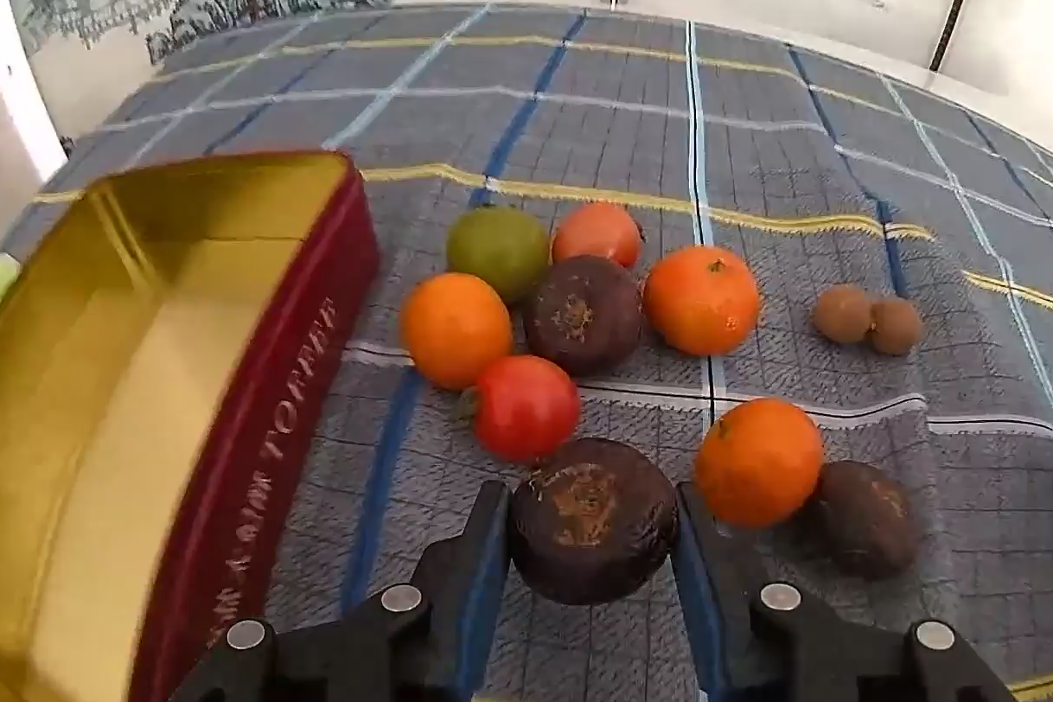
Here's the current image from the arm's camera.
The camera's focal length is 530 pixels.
Q: If this were one lens of a stereo pair, which would show the larger disparity between left and right images: the dark brown fruit at (593, 520) or the green fruit at (492, 243)?
A: the dark brown fruit
Q: If both were the same real size, which would look smaller in the photo: the dark brown fruit at (593, 520) or the green fruit at (492, 243)?
A: the green fruit
